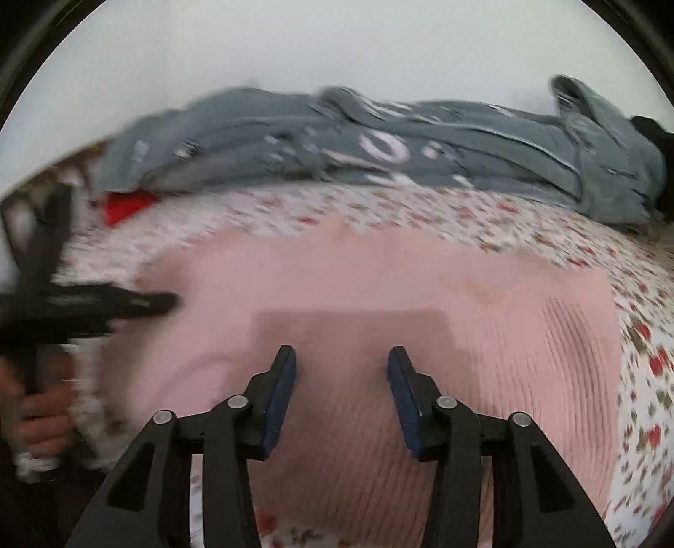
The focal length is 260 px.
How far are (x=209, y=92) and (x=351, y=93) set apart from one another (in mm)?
760

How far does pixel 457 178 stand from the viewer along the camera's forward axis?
45.4cm

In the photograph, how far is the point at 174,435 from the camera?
58mm

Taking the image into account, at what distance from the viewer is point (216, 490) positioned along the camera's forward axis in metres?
0.042

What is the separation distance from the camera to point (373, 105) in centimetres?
58.5

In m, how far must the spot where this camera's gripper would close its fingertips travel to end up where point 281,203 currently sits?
0.407

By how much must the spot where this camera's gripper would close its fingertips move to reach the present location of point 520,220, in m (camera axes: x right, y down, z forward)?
(0.278, -0.141, 0.200)

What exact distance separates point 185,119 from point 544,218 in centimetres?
90.7

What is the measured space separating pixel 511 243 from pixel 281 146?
0.512 metres

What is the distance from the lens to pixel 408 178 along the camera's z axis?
482 mm

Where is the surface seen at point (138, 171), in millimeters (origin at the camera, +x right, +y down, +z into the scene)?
(-629, -356, 559)

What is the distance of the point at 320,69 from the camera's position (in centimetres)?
65.5

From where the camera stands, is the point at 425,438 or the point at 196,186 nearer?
the point at 425,438

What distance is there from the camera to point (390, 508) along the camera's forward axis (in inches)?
3.09

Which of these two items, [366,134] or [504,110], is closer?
[366,134]

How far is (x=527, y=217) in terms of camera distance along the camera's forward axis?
34.0 centimetres

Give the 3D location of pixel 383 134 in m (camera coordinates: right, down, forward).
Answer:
(0.085, -0.317, 0.470)

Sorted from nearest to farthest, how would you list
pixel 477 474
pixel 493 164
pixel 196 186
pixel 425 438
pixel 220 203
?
pixel 477 474 < pixel 425 438 < pixel 493 164 < pixel 220 203 < pixel 196 186

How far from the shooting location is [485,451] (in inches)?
2.53

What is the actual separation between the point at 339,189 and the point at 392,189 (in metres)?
0.106

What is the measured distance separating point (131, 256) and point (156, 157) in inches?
16.66

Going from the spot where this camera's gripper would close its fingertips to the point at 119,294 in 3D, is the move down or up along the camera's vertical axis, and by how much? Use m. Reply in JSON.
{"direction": "up", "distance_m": 0.031}

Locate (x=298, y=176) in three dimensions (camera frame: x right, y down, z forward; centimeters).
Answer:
(-11.1, -28.0, 61.2)

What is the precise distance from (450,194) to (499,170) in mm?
133

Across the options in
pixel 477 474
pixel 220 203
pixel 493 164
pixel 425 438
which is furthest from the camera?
pixel 220 203

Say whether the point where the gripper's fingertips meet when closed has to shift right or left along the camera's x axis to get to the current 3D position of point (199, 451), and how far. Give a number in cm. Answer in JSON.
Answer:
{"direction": "left", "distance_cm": 4.8}
